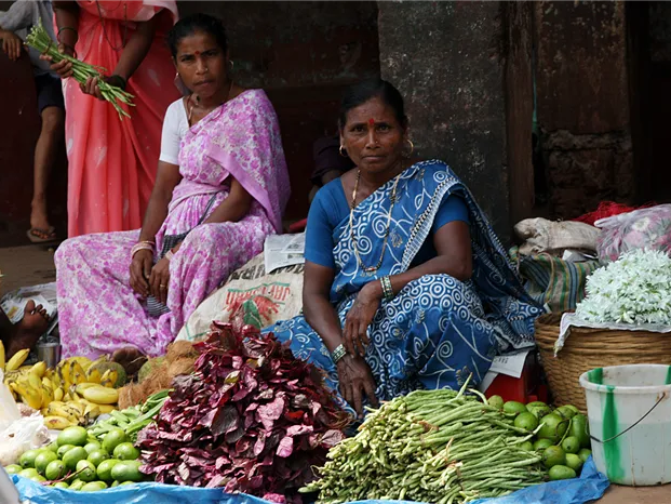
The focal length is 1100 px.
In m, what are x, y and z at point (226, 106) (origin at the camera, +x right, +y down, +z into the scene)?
(-0.55, -0.73, 5.48)

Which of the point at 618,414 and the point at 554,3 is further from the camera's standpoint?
the point at 554,3

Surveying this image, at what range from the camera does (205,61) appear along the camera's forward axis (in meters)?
5.39

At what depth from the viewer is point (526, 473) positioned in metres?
3.61

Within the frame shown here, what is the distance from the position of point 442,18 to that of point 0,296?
9.11 ft

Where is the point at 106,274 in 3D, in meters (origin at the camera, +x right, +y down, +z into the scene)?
(-1.15, 0.11, 5.51)

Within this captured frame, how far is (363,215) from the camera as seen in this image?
4401 millimetres

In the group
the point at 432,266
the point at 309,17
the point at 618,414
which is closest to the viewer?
the point at 618,414

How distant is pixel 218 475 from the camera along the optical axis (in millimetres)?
3729

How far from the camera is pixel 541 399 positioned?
180 inches

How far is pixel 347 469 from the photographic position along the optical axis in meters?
3.59

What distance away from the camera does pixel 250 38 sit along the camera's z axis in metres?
8.33

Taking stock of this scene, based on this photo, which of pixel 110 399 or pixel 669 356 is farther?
pixel 110 399

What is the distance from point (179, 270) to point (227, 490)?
172 cm

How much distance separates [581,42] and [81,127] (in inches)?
123

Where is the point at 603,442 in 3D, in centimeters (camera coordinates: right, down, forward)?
(88, 63, 358)

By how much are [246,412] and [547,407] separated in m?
1.11

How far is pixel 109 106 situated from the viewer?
20.4 feet

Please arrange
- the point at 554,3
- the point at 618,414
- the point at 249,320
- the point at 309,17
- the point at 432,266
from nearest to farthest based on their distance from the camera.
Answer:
the point at 618,414, the point at 432,266, the point at 249,320, the point at 554,3, the point at 309,17

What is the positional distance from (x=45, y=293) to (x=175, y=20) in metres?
1.71

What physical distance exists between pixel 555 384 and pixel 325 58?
14.6 feet

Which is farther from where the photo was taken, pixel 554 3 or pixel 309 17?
pixel 309 17

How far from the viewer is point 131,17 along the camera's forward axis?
611cm
